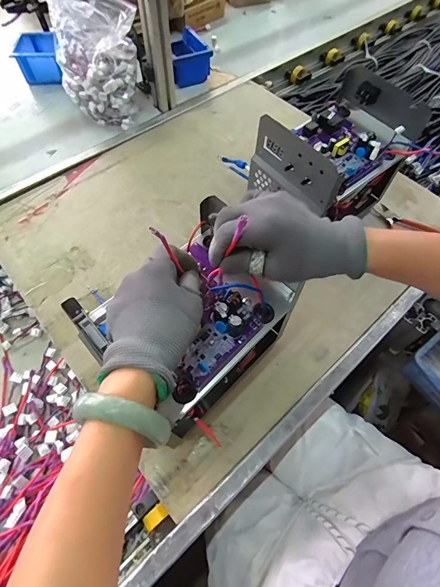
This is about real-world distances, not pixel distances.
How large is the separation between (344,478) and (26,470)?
1.452ft

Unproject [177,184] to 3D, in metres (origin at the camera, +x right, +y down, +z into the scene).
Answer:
(-0.081, -0.210, 0.661)

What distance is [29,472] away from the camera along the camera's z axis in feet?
1.649

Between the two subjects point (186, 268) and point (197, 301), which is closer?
point (197, 301)

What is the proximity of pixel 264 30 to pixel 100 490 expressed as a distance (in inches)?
50.77

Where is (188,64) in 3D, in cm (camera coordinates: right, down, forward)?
(-7.2, -52.9, 77.8)

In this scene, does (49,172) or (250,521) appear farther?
(49,172)

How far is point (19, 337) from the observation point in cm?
59.7

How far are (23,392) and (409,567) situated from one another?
530 mm

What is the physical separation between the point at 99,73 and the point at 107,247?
1.178 ft

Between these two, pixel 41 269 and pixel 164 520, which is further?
pixel 41 269

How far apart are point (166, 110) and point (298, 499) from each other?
2.606 feet

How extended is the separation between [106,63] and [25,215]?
0.329m

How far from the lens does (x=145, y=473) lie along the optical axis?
0.447m

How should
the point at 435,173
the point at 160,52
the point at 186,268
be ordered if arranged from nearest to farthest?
the point at 186,268 < the point at 160,52 < the point at 435,173

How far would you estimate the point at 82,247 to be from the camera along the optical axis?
599 mm

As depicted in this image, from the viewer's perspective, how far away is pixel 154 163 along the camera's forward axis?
693mm

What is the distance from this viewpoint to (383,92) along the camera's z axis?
1.675 ft

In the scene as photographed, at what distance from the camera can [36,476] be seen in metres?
0.502

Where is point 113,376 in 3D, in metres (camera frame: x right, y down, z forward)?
(-0.076, 0.058, 0.255)

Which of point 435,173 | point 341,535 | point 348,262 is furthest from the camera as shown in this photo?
point 435,173

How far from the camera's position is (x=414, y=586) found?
219 mm

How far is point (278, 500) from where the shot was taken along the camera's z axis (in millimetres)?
525
